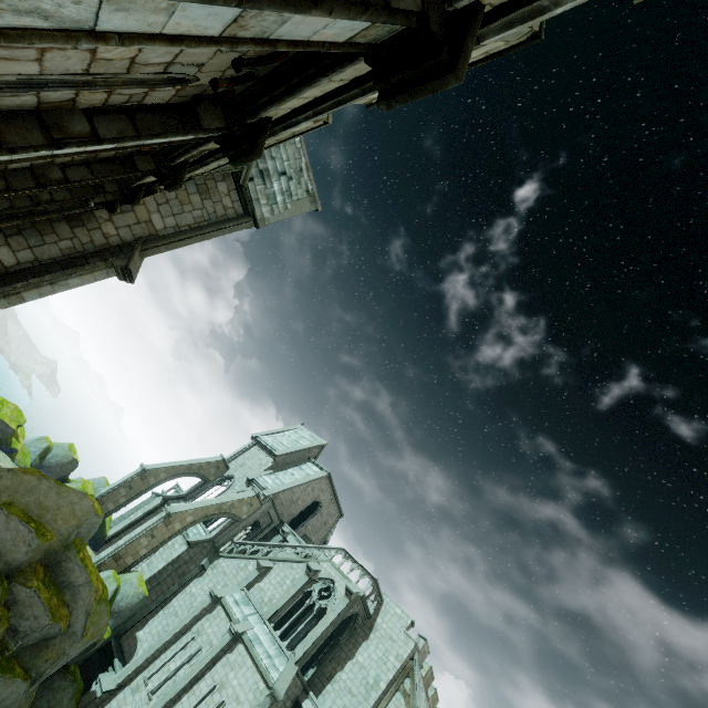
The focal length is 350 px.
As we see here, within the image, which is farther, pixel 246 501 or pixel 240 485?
pixel 240 485

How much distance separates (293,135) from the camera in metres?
6.80

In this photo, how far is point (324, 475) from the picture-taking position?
34.8 meters

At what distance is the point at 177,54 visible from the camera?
110 inches

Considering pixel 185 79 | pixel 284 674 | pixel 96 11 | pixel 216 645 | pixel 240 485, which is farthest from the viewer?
pixel 240 485

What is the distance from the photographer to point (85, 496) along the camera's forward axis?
18234mm

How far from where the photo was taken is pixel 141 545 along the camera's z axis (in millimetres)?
24188

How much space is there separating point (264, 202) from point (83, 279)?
8.01m

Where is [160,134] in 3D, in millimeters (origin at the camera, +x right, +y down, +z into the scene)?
(-2152, -2449, 3947)

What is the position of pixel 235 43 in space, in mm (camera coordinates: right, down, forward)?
(-673, -1757, 2004)

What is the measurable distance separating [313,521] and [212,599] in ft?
44.2

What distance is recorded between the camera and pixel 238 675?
1958 cm

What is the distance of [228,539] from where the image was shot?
94.6ft

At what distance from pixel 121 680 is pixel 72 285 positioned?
74.0 ft

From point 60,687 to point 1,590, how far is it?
9.14 meters

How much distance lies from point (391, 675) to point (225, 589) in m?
11.8

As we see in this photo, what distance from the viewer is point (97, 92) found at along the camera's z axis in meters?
3.18

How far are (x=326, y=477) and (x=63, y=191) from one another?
3170 centimetres

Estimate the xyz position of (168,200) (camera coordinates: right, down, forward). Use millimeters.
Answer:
(-7107, -5877, 13578)

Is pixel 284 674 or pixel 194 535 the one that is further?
pixel 194 535

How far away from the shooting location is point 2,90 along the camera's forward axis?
2686mm

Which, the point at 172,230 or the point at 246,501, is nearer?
the point at 172,230

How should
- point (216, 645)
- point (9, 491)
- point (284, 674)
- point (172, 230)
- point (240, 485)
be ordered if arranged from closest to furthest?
point (172, 230)
point (9, 491)
point (284, 674)
point (216, 645)
point (240, 485)
